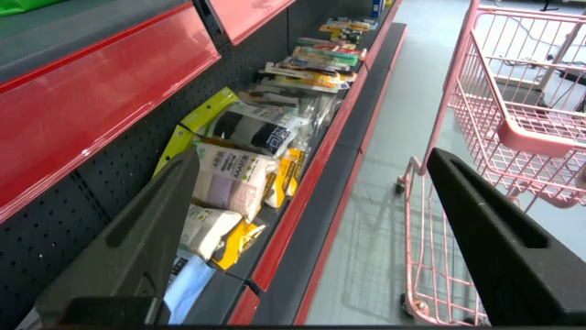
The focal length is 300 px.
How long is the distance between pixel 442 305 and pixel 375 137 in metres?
0.843

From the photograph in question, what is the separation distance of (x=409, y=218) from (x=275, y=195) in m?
0.692

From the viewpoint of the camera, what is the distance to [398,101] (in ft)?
5.858

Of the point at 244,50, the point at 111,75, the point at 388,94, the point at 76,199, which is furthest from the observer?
the point at 388,94

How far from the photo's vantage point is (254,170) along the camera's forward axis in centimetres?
55.7

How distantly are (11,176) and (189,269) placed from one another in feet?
1.224

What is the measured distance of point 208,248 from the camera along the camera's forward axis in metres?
0.485

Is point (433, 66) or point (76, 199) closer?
point (76, 199)

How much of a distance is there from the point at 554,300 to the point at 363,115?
1412 millimetres

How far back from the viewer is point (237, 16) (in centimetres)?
22.4

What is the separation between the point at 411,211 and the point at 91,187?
3.492ft

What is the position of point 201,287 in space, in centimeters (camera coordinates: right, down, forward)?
(-14.4, 17.9, 46.6)

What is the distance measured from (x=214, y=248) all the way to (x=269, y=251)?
9.6 centimetres

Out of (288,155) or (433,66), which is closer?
(288,155)

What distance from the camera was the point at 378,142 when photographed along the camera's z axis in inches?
59.39

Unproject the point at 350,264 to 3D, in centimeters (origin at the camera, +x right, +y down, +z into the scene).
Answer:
(19.1, 32.1, 104.7)

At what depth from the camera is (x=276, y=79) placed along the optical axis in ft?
2.996

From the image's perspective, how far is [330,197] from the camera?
107.9 centimetres

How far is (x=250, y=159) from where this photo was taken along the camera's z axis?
569mm

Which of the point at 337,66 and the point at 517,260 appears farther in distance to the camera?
the point at 337,66

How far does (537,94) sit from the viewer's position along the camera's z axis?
6.049 feet

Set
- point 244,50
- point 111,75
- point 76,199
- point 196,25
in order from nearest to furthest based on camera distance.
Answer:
1. point 111,75
2. point 196,25
3. point 76,199
4. point 244,50

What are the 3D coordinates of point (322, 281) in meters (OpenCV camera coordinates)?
(0.091, 0.363, 0.996)
